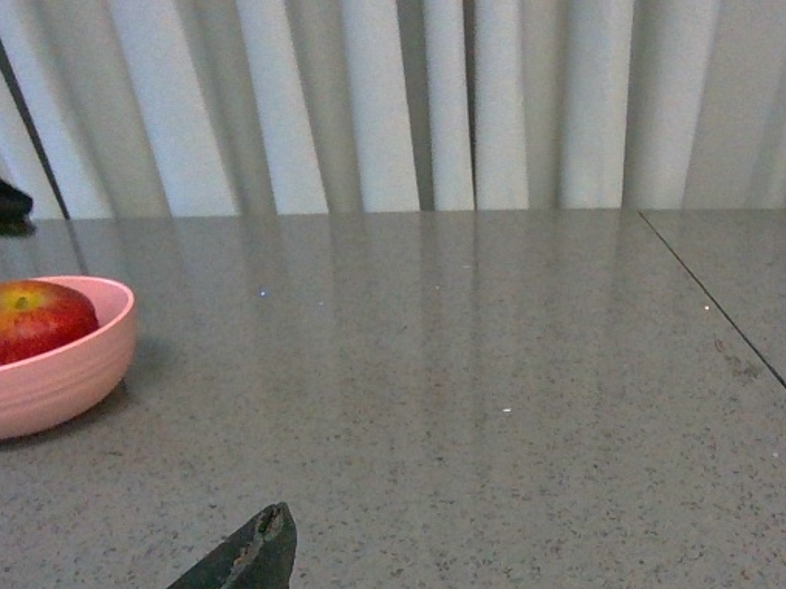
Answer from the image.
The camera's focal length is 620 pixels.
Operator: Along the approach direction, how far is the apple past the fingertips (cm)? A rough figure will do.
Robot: 23 cm.
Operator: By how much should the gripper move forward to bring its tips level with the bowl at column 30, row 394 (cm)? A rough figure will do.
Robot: 18 cm.
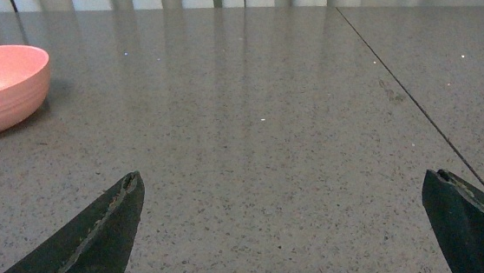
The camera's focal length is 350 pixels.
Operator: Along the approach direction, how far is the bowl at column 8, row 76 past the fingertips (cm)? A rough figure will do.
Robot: 28 cm.
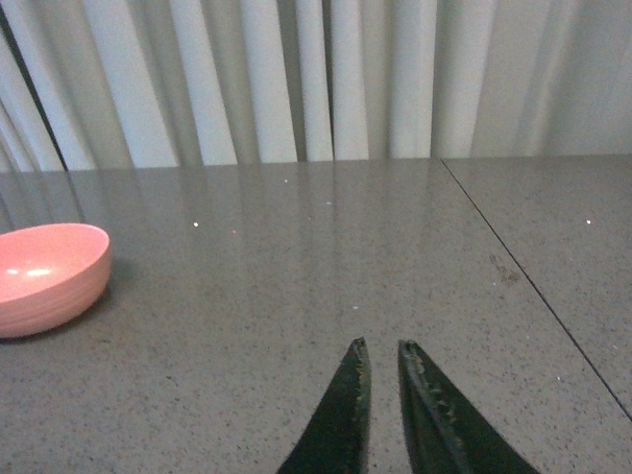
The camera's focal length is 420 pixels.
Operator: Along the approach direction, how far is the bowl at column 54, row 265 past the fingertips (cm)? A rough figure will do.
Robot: 28 cm.
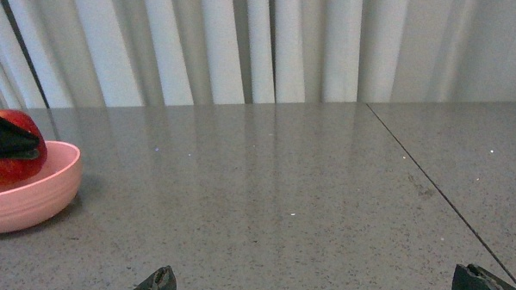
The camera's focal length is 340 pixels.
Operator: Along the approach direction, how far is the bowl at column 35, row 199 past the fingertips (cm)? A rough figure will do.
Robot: 19 cm.
